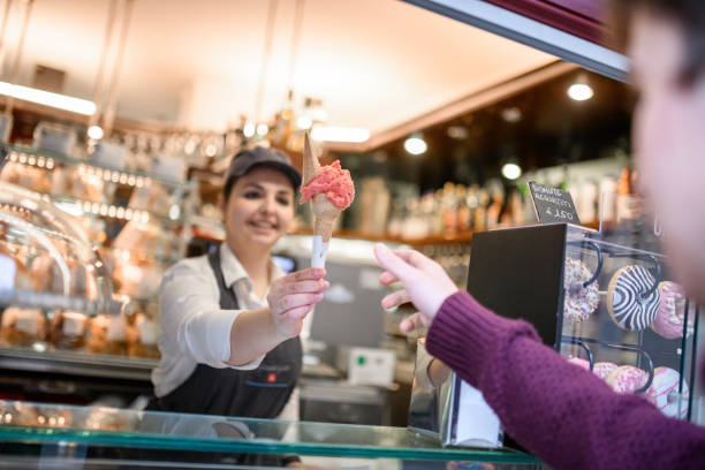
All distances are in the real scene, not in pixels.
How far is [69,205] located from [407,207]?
4.00m

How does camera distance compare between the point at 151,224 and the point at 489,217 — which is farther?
the point at 489,217

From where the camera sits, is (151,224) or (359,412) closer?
(151,224)

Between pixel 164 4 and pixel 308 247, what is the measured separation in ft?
9.41

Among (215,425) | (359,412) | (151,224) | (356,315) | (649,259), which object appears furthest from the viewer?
(356,315)

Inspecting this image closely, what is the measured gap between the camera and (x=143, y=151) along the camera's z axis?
4.64 m

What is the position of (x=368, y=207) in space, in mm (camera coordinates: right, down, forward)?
(167, -291, 6262)

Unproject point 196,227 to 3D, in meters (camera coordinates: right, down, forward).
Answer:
(-0.95, -0.05, 3.55)

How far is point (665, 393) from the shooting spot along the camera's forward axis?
4.10ft

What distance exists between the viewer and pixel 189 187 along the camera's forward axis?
3158 mm

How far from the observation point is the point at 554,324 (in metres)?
1.09

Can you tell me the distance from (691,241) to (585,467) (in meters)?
0.34

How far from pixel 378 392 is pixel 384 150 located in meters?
2.76

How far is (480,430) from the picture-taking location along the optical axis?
3.56ft

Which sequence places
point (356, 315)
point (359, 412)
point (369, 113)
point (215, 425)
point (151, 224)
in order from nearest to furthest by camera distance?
1. point (215, 425)
2. point (151, 224)
3. point (359, 412)
4. point (356, 315)
5. point (369, 113)

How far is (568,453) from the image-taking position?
78cm

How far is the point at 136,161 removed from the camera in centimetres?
357

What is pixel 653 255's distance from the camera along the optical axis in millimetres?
1271

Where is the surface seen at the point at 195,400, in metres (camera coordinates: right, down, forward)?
(-0.49, 0.52, 1.83)

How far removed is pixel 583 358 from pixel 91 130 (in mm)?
3802

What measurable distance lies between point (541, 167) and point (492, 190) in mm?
509

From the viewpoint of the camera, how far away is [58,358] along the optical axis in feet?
9.02

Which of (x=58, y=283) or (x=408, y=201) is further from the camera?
(x=408, y=201)
